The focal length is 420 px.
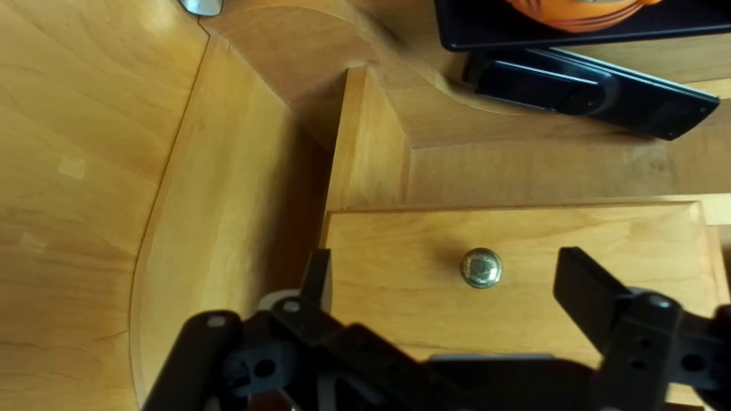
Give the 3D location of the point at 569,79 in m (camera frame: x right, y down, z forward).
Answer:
(0.148, -0.095, 0.308)

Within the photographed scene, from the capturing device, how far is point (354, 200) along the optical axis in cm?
30.9

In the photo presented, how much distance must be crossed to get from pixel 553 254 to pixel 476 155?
218 millimetres

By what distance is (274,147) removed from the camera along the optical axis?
1.289 feet

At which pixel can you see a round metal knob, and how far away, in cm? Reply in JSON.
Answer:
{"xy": [481, 269], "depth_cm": 21.6}

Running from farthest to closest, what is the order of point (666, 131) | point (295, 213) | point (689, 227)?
point (295, 213), point (666, 131), point (689, 227)

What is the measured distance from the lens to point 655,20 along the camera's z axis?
23.1 cm

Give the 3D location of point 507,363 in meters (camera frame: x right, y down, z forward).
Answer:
(0.032, 0.035, 0.094)

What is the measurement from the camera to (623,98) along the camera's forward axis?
0.321m

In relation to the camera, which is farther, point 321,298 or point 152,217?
point 152,217

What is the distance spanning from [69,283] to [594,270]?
256 mm

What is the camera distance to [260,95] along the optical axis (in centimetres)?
37.5

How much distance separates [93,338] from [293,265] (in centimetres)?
19.0

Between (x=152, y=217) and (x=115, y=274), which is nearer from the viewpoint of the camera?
(x=115, y=274)

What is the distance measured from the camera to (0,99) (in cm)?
20.5

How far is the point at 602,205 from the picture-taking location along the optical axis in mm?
219

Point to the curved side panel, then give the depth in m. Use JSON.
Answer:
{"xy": [188, 239], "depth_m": 0.297}

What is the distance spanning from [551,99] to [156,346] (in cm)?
33.4

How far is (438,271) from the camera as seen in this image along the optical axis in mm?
237
